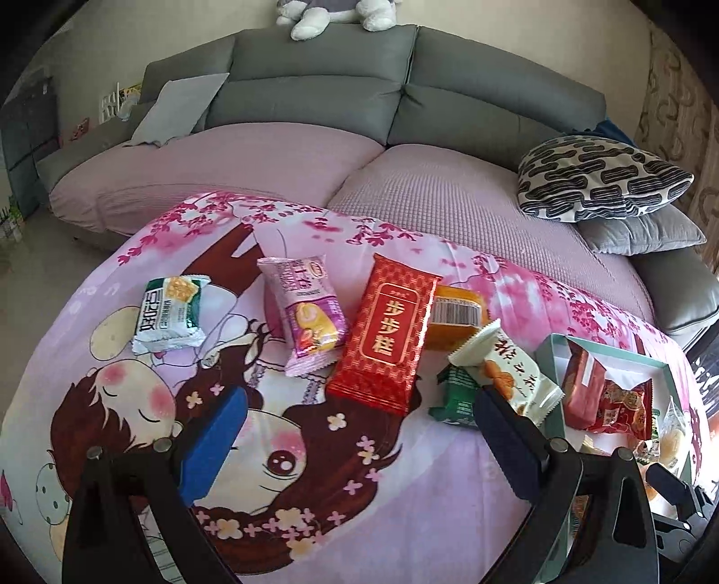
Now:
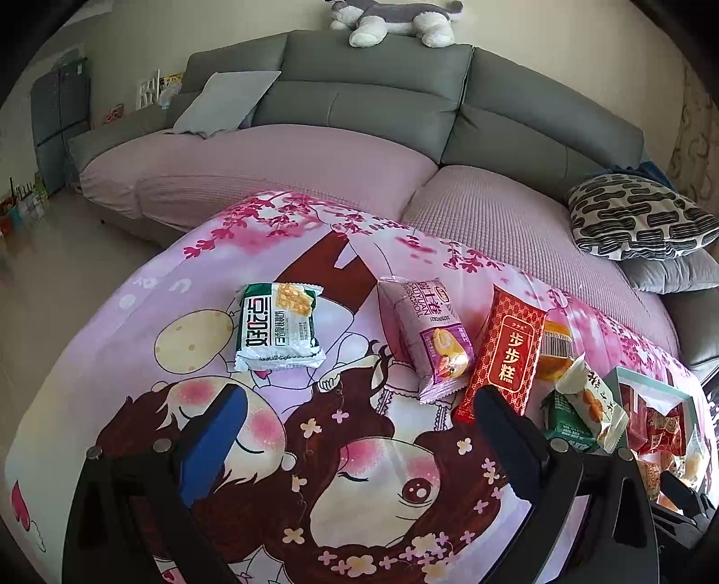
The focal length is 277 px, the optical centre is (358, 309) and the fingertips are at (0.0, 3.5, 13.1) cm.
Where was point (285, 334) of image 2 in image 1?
[167, 318]
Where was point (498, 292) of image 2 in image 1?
[378, 260]
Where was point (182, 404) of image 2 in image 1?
[104, 384]
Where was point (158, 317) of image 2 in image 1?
[95, 317]
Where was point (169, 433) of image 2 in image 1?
[96, 408]
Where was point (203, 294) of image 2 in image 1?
[126, 294]
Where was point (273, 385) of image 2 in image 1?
[166, 363]
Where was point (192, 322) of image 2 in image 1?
[115, 318]
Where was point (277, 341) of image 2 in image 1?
[161, 325]
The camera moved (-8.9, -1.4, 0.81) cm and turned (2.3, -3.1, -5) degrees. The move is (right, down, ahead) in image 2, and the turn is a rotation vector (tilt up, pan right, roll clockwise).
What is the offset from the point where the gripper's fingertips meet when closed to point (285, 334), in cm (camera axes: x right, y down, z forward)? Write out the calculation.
Same point in image 1: (167, 318)
Lens distortion: too large to triangulate
Depth by eye ≈ 17.4 cm
Right of the camera = (x - centre x) · depth / focal length = (285 - 358) · 17.4 / 277 = -4.6 cm
Down from the camera = (y - centre y) · depth / focal length = (334 - 309) · 17.4 / 277 = 1.6 cm
From the fingertips = (right, down, depth) - fingertips = (-4.6, 1.6, 17.4) - (0.0, 3.5, 13.1) = (-4.6, -1.9, 4.3) cm
Between the fingers? no
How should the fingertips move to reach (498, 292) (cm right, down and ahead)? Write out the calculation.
Same point in image 1: (378, 260)
Lens distortion: too large to triangulate
Depth by eye ≈ 21.4 cm
Right of the camera ≈ 11.9 cm
Down from the camera ≈ -1.5 cm
From the fingertips = (right, down, depth) - fingertips = (11.9, -1.5, 21.4) - (0.0, 3.5, 13.1) = (11.9, -5.0, 8.3) cm
Between the fingers? no
